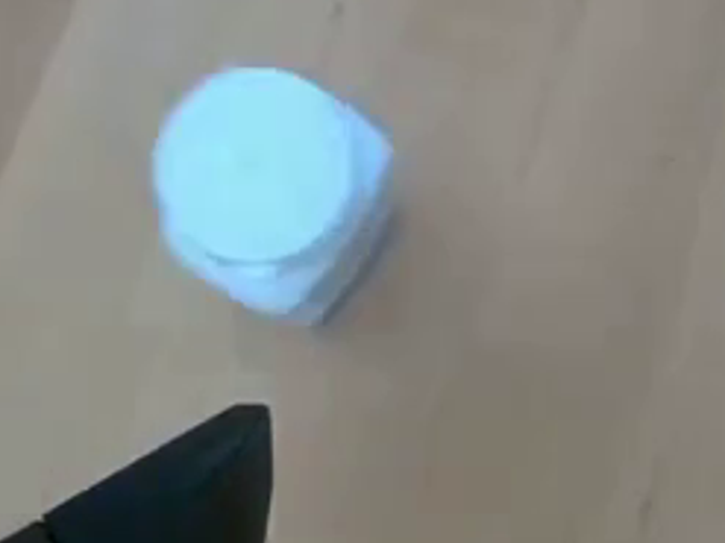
**Let's figure out how wide the white cap is. Use a full sentence.**
The estimated width of the white cap is 38mm.

**Depth estimate for the white cap, please. Use a full sentence.**
The white cap is at a depth of 185mm.

